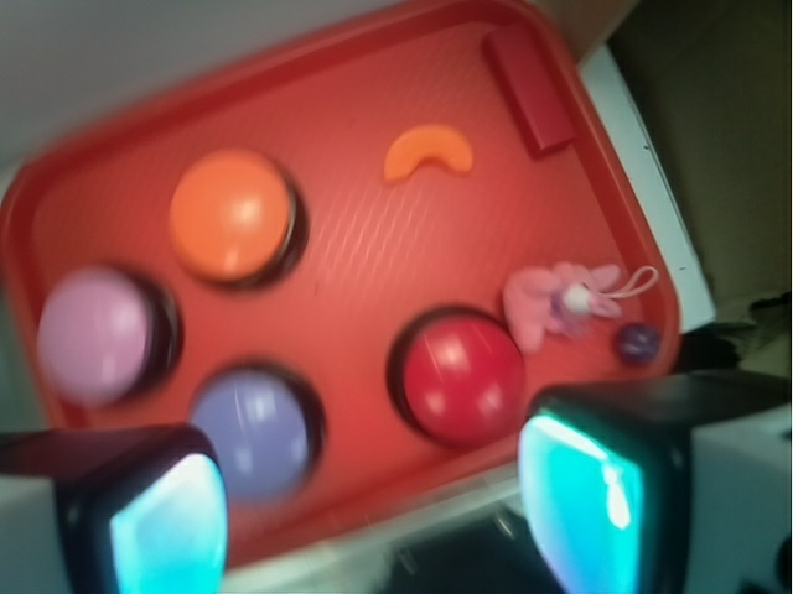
Q: Which way would a fan aimed from the orange button located at (232, 207) at the orange crescent located at (439, 142) push the air, right or left as seen by the camera?
A: Right.
Q: From the camera's perspective, is 'to the left of the orange button located at (232, 207)' a wrong description of where the orange crescent located at (439, 142) is?
A: Yes.
